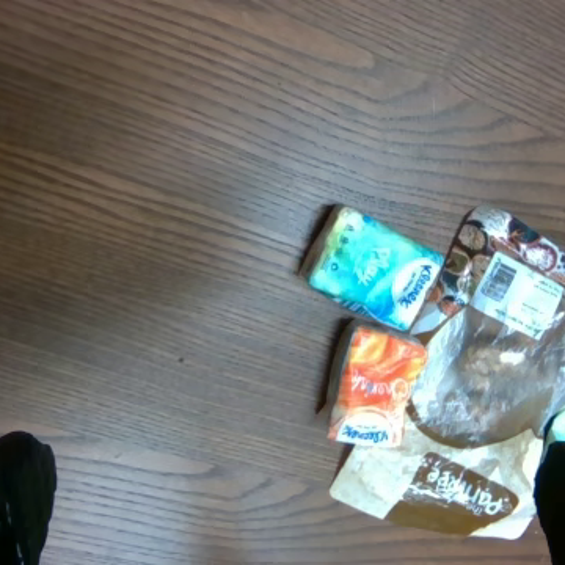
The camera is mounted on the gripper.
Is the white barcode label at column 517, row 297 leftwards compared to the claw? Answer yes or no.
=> no
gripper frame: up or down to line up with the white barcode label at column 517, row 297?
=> down
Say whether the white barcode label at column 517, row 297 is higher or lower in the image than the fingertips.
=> higher
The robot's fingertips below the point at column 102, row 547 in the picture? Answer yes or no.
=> no
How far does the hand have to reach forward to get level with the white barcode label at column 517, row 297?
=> roughly 8.6 in
